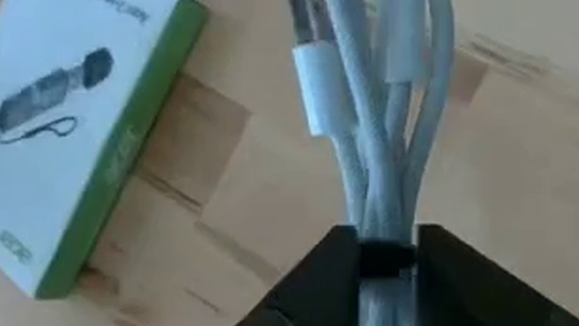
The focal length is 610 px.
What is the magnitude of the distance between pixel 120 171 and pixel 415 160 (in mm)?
141

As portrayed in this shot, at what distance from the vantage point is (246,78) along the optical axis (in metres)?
0.20

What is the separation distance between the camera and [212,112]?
8.25 inches

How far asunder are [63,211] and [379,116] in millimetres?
149

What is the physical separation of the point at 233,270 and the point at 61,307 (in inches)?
2.99

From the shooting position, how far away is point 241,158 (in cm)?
20.2

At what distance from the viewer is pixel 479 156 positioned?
164mm

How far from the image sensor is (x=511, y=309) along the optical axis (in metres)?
0.07

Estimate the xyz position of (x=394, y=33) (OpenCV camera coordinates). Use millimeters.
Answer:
(18, -22, 102)

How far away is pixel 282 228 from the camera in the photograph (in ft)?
0.63

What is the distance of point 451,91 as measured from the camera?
0.17 metres

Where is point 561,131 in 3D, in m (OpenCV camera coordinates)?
(0.071, -0.008, 0.154)

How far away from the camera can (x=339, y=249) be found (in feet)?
0.30

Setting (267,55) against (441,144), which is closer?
(441,144)

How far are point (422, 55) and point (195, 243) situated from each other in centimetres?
12.4

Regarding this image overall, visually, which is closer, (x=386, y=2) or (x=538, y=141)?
(x=386, y=2)

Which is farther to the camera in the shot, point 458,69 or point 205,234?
point 205,234

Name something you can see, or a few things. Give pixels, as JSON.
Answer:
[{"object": "bundled white USB cable", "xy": [368, 90]}]
